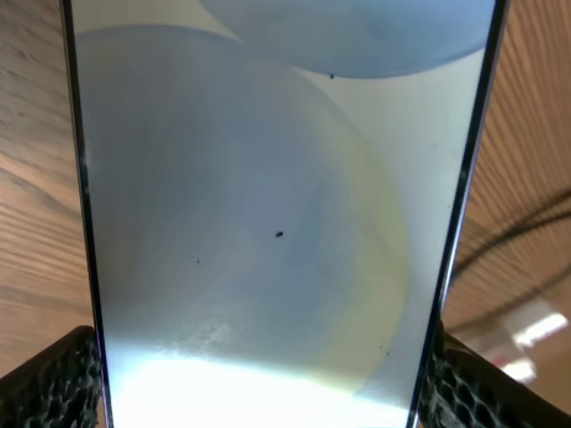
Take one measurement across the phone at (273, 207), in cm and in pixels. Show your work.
True size ~ 7.6 cm
Edges: (83, 207), (464, 207)
Size in the image = 464 - 83 = 381 px
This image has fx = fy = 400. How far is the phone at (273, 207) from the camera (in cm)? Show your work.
Depth = focal length * true size / size in the image = 400 * 7.6 / 381 = 8.0 cm
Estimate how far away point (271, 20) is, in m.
0.070
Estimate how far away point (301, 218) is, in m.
0.081
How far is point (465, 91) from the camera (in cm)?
7.1
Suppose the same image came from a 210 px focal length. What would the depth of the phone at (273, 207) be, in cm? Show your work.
Depth = focal length * true size / size in the image = 210 * 7.6 / 381 = 4.2 cm
